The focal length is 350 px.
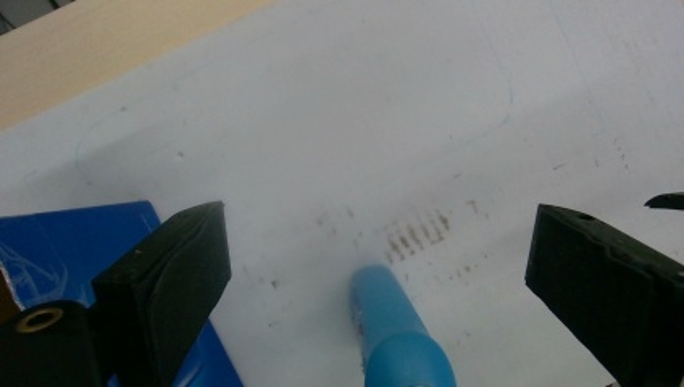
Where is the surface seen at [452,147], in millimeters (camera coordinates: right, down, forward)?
(110, -47, 352)

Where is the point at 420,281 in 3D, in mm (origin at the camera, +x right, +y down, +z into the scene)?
(79, 89, 357)

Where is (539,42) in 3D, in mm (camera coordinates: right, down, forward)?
(199, -153, 350)

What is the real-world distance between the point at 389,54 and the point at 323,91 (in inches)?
2.95

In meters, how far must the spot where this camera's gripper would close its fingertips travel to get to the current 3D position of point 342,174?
0.236

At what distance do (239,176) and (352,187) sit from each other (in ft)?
0.366

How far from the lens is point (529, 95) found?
0.352 metres

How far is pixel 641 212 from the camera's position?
0.362 metres

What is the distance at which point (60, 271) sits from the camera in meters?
0.205

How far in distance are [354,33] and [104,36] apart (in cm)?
24.2

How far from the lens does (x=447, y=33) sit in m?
0.346

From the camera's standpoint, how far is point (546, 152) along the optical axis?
0.356m

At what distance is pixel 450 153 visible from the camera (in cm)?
35.2

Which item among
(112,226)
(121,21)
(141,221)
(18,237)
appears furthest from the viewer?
(121,21)

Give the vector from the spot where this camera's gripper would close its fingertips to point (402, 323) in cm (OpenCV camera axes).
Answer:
(2.8, 7.3, 10.4)

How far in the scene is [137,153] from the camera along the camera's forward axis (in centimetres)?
33.9

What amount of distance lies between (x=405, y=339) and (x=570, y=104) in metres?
0.305

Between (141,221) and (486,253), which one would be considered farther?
(486,253)

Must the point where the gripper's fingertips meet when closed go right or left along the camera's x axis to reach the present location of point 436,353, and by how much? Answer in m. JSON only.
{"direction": "right", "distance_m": 0.043}

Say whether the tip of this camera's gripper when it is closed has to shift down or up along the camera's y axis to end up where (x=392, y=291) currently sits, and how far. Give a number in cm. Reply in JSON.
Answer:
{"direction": "down", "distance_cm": 7.1}

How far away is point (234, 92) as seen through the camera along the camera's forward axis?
34.0cm

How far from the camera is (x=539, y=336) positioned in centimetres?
36.5

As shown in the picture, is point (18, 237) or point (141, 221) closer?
point (18, 237)

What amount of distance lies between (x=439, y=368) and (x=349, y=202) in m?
0.189

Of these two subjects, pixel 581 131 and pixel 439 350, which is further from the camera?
pixel 581 131

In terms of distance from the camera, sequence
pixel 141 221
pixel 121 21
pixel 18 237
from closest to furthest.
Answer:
pixel 18 237 → pixel 141 221 → pixel 121 21

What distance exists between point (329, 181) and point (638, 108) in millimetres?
325
